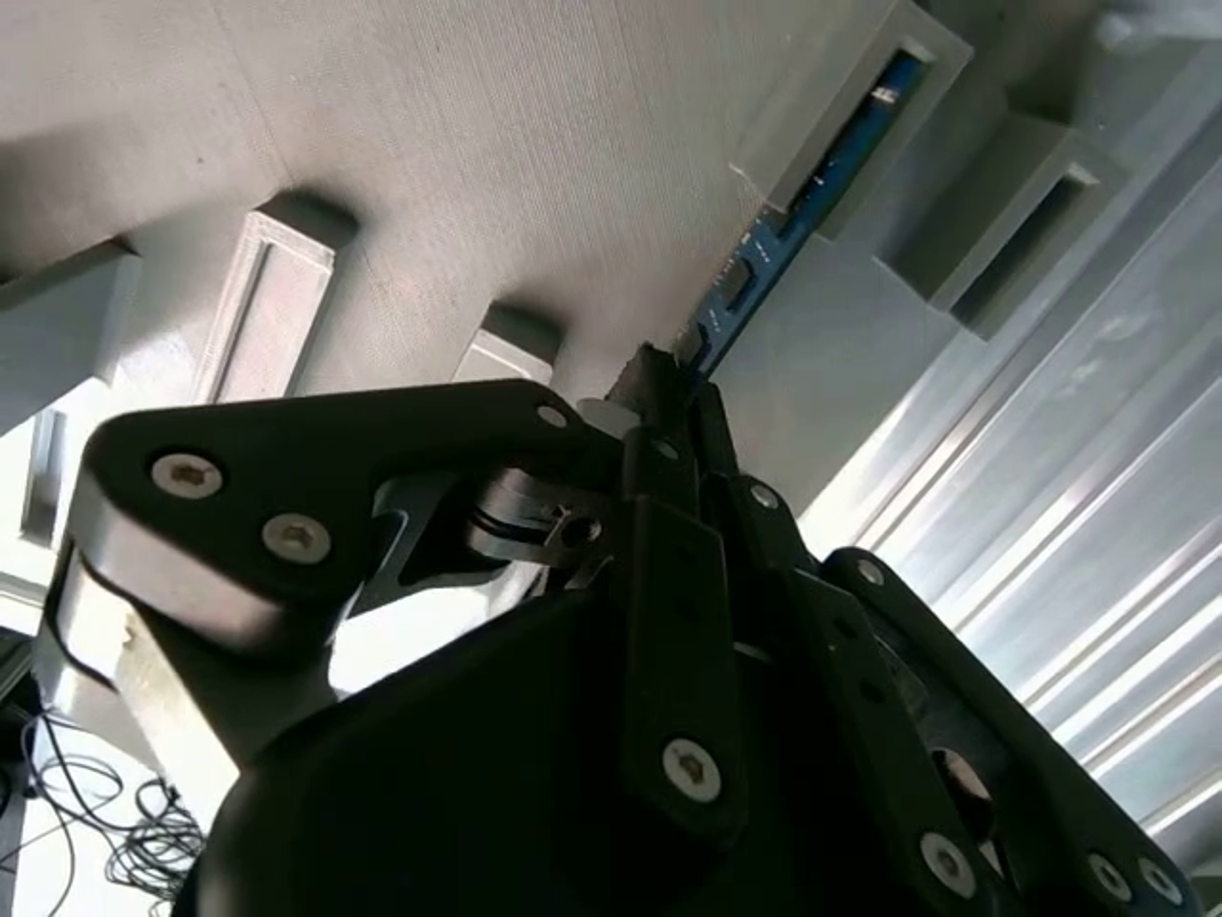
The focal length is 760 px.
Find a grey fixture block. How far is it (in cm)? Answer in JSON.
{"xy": [1037, 186], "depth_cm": 12.6}
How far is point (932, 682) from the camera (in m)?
0.103
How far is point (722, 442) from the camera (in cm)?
13.9
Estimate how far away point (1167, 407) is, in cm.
17.8
